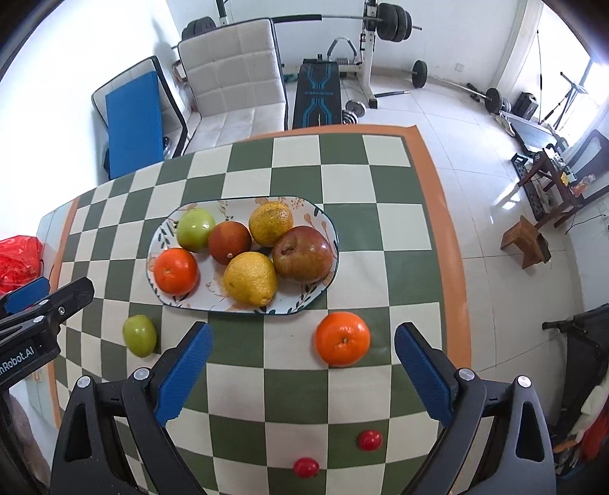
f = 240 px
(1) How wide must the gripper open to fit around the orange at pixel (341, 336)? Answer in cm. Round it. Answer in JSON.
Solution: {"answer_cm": 6}
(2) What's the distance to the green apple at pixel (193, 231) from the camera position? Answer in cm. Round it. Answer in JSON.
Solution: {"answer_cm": 27}
